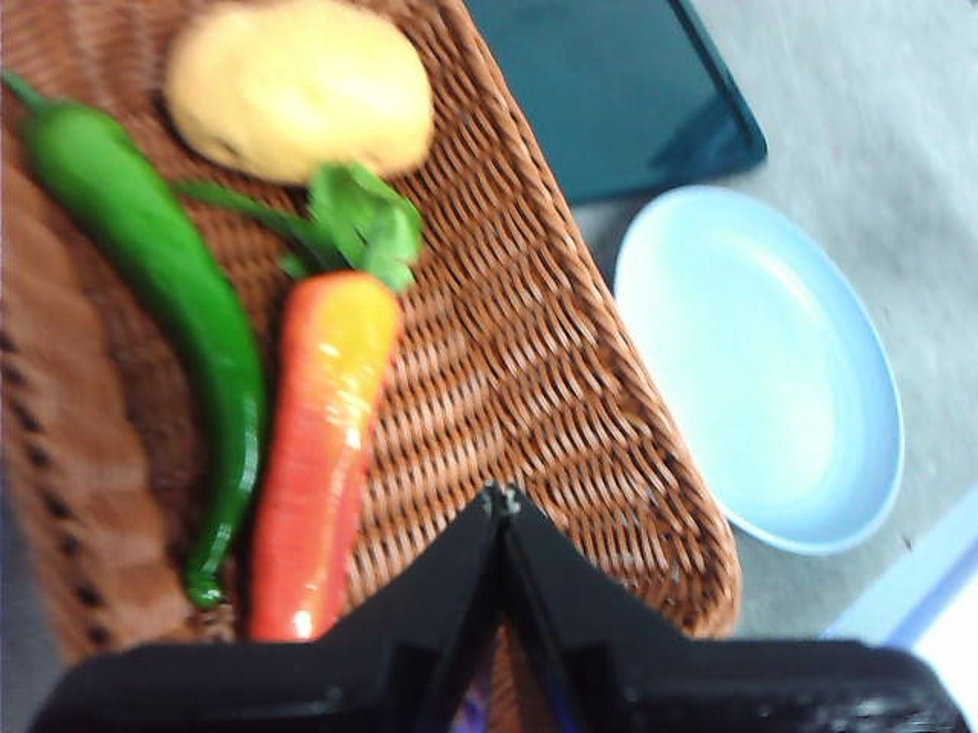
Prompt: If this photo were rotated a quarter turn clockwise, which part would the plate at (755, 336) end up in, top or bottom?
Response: bottom

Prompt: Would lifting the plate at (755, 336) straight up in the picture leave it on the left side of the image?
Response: no

